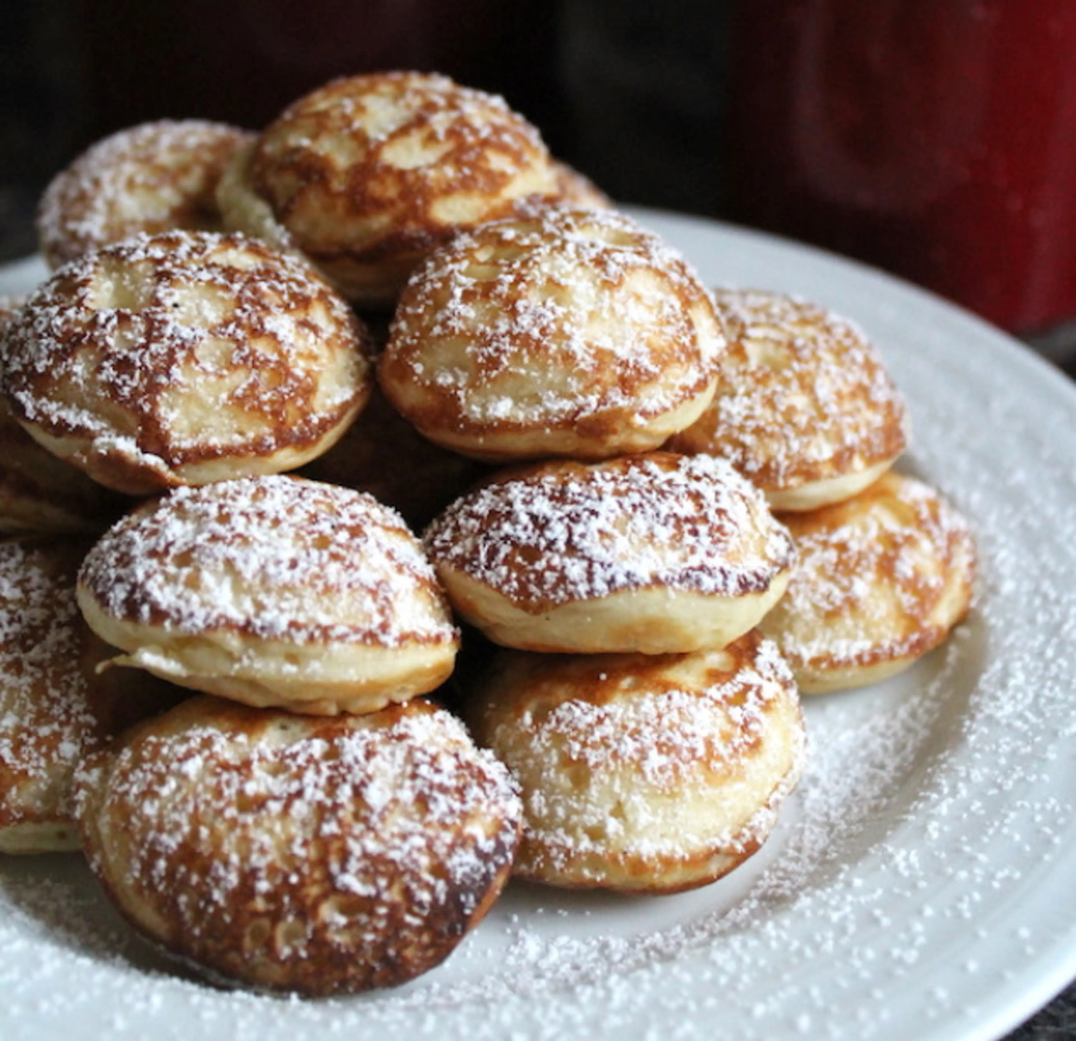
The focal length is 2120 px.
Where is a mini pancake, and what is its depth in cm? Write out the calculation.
Location: (300, 840)
Edge pixels: (84, 830), (513, 849)
Size in the image = √((513 - 84)² + (849 - 830)²) = 429 px
True size ≈ 4.9 cm
Depth = focal length × true size / size in the image = 2120 × 4.9 / 429 = 24.2 cm
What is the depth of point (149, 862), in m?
0.24
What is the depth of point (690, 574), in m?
0.25
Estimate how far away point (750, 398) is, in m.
0.29
